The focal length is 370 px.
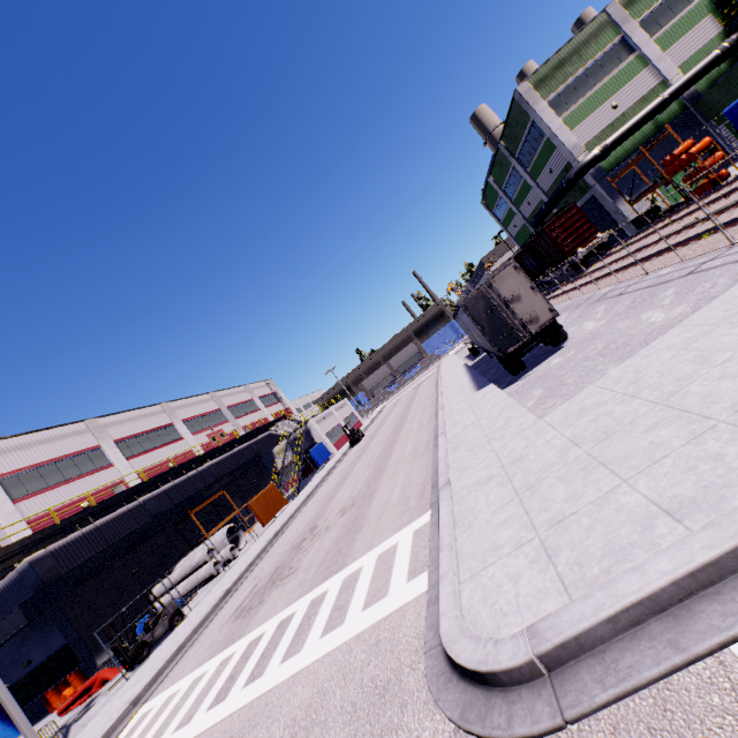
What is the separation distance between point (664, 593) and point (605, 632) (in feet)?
1.95

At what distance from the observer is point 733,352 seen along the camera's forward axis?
5.36 m

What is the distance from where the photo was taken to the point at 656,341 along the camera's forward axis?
759 centimetres

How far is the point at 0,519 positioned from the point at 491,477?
89.2 ft

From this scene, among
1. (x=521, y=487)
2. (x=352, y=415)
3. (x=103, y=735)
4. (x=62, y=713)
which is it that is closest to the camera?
(x=521, y=487)

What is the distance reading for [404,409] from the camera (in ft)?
114

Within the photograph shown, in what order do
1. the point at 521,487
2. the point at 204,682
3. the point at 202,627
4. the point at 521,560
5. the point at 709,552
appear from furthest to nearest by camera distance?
the point at 202,627 → the point at 204,682 → the point at 521,487 → the point at 521,560 → the point at 709,552

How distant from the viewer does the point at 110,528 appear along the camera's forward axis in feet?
82.5

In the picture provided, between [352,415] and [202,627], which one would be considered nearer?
[202,627]

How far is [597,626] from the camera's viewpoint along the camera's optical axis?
3205 millimetres

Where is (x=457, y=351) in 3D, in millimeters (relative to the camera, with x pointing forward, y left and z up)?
(55156, -13186, 2672)

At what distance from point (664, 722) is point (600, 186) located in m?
35.2

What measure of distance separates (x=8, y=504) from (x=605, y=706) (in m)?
29.6

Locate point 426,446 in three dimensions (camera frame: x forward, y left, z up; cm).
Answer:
(1495, -231, -315)

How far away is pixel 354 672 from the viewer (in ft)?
17.6

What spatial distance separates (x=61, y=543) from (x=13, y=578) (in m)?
2.47

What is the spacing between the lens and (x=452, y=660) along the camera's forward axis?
13.2 feet

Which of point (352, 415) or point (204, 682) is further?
point (352, 415)

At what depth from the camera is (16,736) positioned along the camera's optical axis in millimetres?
20219

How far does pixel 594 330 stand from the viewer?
13711mm

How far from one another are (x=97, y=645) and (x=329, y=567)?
19.9 metres

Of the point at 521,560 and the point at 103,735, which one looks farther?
the point at 103,735

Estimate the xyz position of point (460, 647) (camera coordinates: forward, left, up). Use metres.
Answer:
(3.98, -0.99, -3.00)
